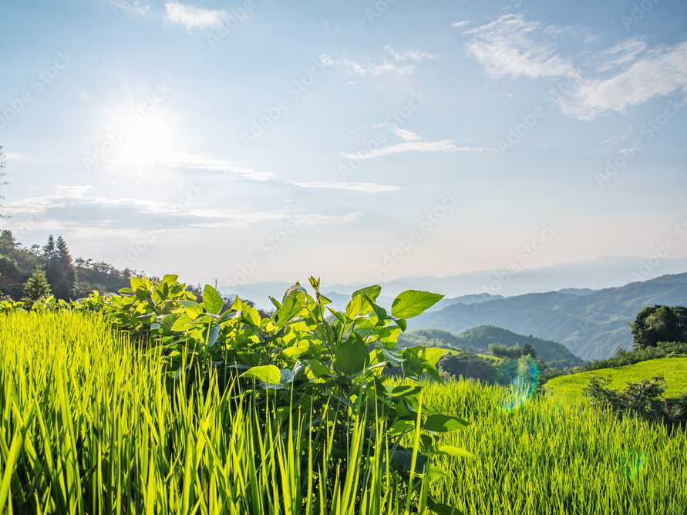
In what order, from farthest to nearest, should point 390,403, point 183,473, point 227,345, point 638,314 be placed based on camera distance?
point 638,314 → point 227,345 → point 390,403 → point 183,473

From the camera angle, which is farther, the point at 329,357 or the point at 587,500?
the point at 587,500

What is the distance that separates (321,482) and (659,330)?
33355 mm

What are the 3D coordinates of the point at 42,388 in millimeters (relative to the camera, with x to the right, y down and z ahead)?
(-1130, 492, 1319)

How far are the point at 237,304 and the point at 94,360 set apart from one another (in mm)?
860

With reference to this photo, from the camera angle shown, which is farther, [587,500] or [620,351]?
[620,351]

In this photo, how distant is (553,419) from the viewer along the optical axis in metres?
3.47

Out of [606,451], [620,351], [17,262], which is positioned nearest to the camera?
[606,451]

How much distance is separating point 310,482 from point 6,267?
4836cm

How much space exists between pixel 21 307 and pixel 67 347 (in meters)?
6.77

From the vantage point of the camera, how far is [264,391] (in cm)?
136

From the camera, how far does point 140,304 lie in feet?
9.68

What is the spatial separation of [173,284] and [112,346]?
0.69 metres

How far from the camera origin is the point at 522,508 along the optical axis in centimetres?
179

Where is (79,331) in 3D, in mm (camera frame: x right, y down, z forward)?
(-2265, 635, 3026)

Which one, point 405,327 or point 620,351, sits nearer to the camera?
point 405,327

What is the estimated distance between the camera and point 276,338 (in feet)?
4.75

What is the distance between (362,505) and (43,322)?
4207mm

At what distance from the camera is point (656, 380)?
608cm

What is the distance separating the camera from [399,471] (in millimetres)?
987

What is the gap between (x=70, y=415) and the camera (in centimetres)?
89

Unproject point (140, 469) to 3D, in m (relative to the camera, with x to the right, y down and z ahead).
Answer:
(-0.49, 0.52, 0.86)

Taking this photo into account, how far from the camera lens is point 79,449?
0.99 m
